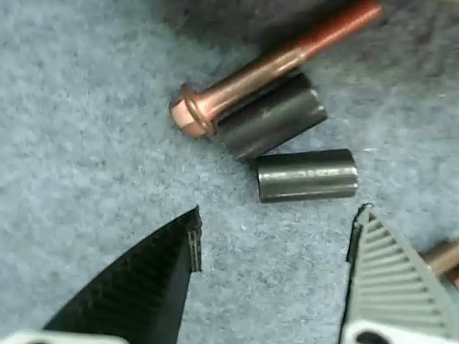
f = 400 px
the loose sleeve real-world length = 3 centimetres
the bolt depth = 13 centimetres
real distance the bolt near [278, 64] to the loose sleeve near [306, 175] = 4 centimetres
